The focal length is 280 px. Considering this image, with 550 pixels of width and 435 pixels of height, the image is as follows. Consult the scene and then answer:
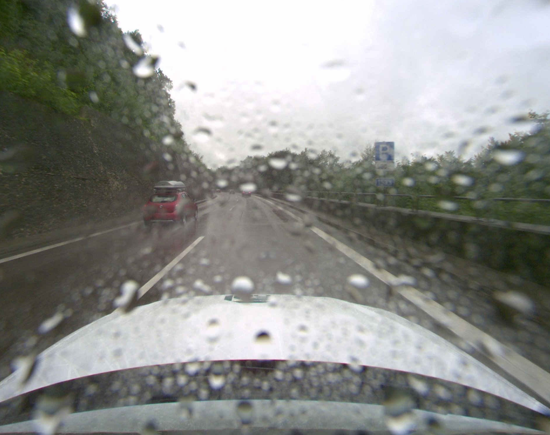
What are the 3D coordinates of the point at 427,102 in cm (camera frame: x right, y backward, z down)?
(440, -856, -334)

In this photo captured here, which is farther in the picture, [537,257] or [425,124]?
[425,124]

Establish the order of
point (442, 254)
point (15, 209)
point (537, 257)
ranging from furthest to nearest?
point (15, 209), point (442, 254), point (537, 257)

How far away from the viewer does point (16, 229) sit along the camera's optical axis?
7883mm

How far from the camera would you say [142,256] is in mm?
10045

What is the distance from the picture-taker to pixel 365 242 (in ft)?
26.7

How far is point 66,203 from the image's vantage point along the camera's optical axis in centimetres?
1048

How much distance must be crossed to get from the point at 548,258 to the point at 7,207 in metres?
12.2

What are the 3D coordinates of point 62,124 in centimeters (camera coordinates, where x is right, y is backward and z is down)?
(-952, -1135, -408)

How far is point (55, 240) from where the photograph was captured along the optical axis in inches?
338

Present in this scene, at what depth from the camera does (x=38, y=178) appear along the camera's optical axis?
9.27 metres

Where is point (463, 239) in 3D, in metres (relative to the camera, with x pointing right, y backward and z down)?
(3.33, -5.61, 0.35)

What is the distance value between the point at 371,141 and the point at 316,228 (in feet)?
12.3

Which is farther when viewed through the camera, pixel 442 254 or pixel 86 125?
pixel 86 125

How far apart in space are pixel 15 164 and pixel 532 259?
13011 mm

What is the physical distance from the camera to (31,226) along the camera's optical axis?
8523 millimetres

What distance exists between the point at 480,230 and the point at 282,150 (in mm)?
72053

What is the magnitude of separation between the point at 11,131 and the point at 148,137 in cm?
1856

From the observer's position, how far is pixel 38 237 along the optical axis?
27.2 ft

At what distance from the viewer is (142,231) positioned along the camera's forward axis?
996 cm

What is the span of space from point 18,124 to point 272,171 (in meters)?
66.7

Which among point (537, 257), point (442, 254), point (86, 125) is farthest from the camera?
point (86, 125)

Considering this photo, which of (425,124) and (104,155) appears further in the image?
(104,155)
